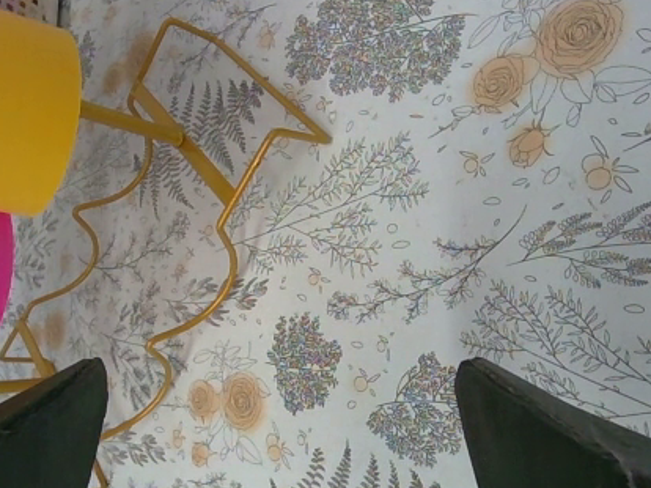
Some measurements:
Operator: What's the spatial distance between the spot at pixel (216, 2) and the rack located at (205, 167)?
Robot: 16.5 centimetres
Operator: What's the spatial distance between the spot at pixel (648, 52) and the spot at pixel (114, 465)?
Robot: 46.0 centimetres
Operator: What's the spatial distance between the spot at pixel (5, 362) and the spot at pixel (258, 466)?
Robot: 37.8 centimetres
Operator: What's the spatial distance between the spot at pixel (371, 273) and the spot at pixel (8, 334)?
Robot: 45.8 centimetres
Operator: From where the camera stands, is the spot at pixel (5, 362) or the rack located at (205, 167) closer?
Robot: The rack located at (205, 167)
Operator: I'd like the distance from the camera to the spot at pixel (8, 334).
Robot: 62.7 centimetres
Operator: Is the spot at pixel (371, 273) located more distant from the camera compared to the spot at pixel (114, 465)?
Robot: No
